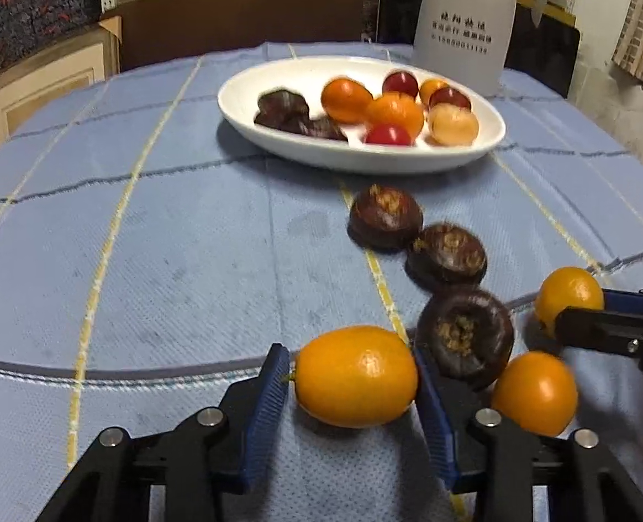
**Question:** how far away is the surface at (303, 15) from the camera in this shot
I need it in centimetres. Return JSON.
**Answer:** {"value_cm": 91.8}

**Question:** Looking at this photo, is the surface at (203, 463) or the surface at (189, 322) farther from where the picture was taken? Return JSON.
**Answer:** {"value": "surface at (189, 322)"}

**Question:** Depth to the surface at (460, 156), please. I need it in centimetres. Return JSON.
**Answer:** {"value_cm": 20.3}

**Question:** Which is the closer of the two, the surface at (83, 389) or the surface at (367, 264)? Return JSON.
**Answer:** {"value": "surface at (83, 389)"}

